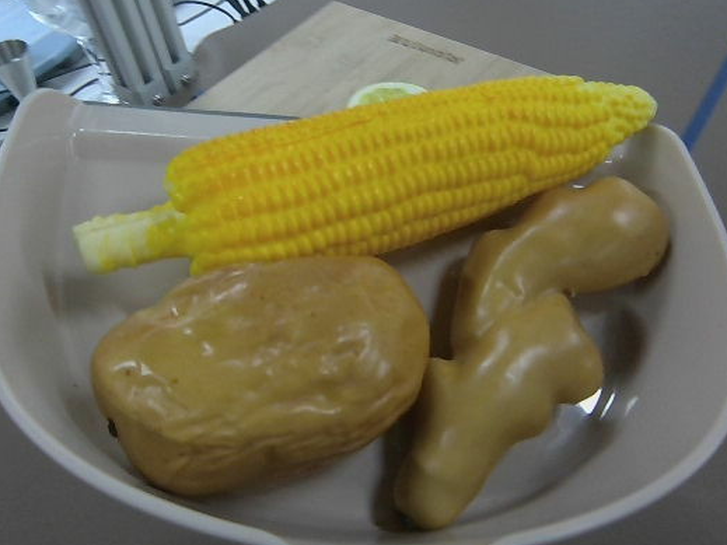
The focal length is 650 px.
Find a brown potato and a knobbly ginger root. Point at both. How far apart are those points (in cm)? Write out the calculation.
Brown potato: pixel (264, 370), depth ≈ 15.3 cm
Knobbly ginger root: pixel (524, 356), depth ≈ 18.1 cm
Difference in the image plane ≈ 6.9 cm
Depth difference = 18.1 - 15.3 = 2.8 cm
Straight-line distance = √(difference in the image plane² + depth difference²) = √(6.9² + 2.8²) = 7.4 cm
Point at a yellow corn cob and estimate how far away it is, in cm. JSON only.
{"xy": [376, 178], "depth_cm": 19.1}
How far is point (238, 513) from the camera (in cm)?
18.3
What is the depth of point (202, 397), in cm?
14.9
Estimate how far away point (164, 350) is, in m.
0.155
